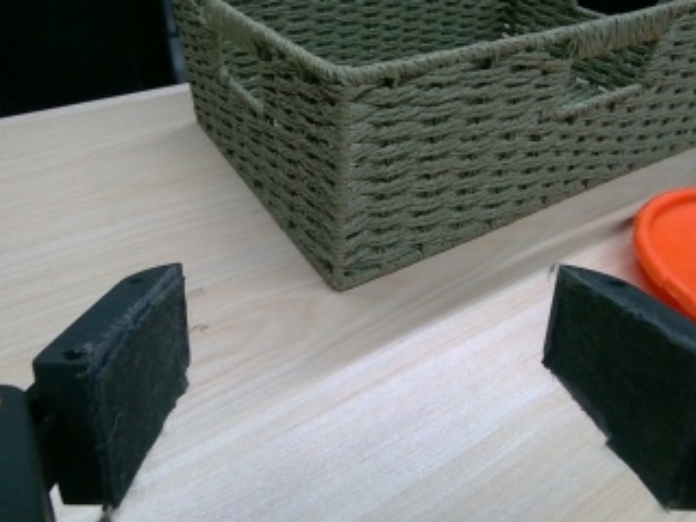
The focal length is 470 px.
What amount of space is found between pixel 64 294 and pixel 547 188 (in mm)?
309

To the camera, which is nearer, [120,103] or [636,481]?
[636,481]

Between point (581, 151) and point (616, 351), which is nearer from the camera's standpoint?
point (616, 351)

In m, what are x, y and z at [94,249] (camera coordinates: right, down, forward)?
(-0.160, -0.008, 0.290)

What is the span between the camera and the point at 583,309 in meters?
0.092

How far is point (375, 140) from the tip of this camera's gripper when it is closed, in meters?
0.124

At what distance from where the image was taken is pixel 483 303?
26.7cm

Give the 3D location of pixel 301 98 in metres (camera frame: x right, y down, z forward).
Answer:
(-0.023, -0.078, 0.227)

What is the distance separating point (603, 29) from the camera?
262 millimetres

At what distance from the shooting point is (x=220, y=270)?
27.9cm

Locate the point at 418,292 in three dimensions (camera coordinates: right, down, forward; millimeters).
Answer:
(40, 18, 272)

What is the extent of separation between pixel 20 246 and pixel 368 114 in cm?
23.7

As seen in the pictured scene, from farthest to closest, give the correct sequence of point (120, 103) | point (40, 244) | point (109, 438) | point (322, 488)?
point (120, 103), point (40, 244), point (322, 488), point (109, 438)

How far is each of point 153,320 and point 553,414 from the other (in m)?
0.196

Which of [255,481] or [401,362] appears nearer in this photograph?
[255,481]

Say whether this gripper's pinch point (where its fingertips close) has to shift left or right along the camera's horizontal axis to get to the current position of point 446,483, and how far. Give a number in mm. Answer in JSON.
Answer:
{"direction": "right", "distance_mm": 35}

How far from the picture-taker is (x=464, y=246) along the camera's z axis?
303 mm

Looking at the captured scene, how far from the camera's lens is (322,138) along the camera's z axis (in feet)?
0.730

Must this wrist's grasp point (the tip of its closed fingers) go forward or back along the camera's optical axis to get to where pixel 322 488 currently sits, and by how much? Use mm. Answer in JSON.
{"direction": "forward", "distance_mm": 73}

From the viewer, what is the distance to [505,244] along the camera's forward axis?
307 mm

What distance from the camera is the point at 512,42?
9.12 inches

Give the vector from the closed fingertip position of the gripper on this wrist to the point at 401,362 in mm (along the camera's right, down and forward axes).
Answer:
(22, 42, 121)

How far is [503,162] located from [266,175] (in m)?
0.146

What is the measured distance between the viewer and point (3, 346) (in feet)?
0.757

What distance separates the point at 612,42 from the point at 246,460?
0.292 m

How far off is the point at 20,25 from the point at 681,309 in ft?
4.738

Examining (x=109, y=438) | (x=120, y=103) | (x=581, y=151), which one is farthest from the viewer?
(x=120, y=103)
